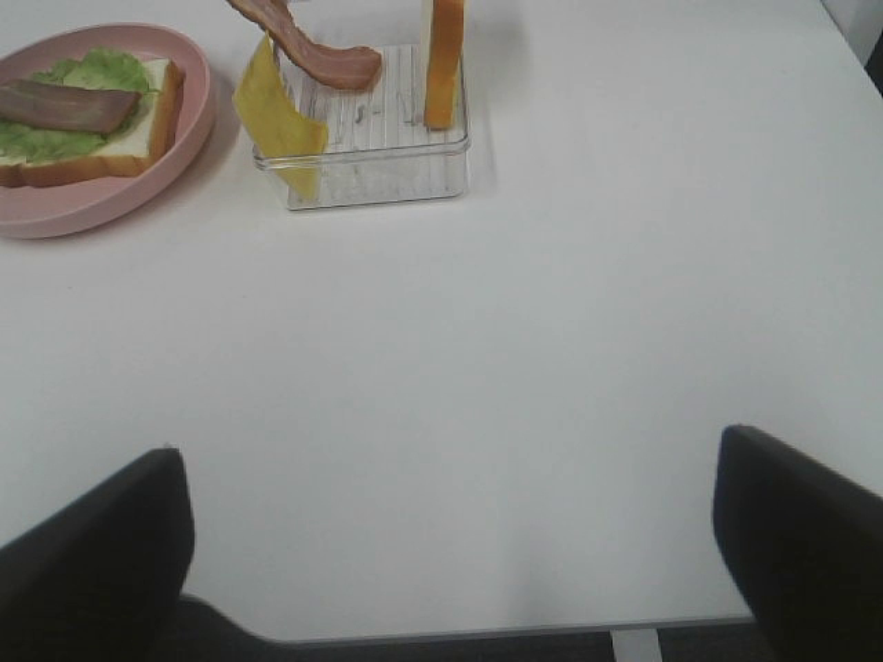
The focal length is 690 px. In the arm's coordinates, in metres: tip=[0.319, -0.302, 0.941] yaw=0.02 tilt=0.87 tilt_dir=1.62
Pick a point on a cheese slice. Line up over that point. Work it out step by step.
Cheese slice: pixel (436, 79)
Going straight down, the gripper lands at: (443, 606)
Offset right in the picture ≈ -0.004 m
Offset up in the picture ≈ 0.317 m
Picture right, in the arm's axes = (cos(yaw), sin(yaw)) = (cos(0.02), sin(0.02)) = (1.000, 0.020)
Picture up, in the arm's axes = (-sin(yaw), cos(yaw)) = (-0.020, 1.000)
Move = offset right × picture right + offset up × picture up = -0.004 × (1.000, 0.020) + 0.317 × (-0.020, 1.000) = (-0.010, 0.317) m
Target = tip + move = (0.319, -0.302) + (-0.010, 0.317) = (0.309, 0.015) m
Distance to move = √((-0.010)² + 0.317²) = 0.317 m
Lined up to begin with (within 0.02 m)? 0.317 ≥ 0.02, so no
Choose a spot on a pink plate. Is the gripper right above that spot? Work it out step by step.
Pink plate: pixel (57, 210)
Going straight down, the gripper lands at: (443, 606)
Offset right in the picture ≈ -0.256 m
Offset up in the picture ≈ 0.248 m
Picture right, in the arm's axes = (cos(yaw), sin(yaw)) = (cos(0.02), sin(0.02)) = (1.000, 0.020)
Picture up, in the arm's axes = (-sin(yaw), cos(yaw)) = (-0.020, 1.000)
Move = offset right × picture right + offset up × picture up = -0.256 × (1.000, 0.020) + 0.248 × (-0.020, 1.000) = (-0.261, 0.243) m
Target = tip + move = (0.319, -0.302) + (-0.261, 0.243) = (0.058, -0.059) m
Distance to move = √((-0.261)² + 0.243²) = 0.357 m
Lined up (within 0.02 m)? 0.357 ≥ 0.02, so no
